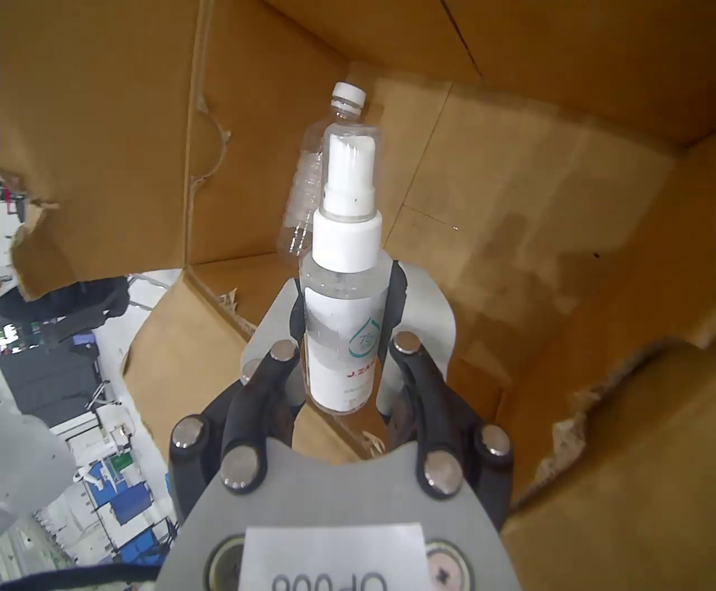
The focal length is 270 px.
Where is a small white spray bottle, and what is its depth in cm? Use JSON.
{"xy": [347, 270], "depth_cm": 9.9}
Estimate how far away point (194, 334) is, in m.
0.22
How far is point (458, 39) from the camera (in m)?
0.14
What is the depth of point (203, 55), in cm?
18.1
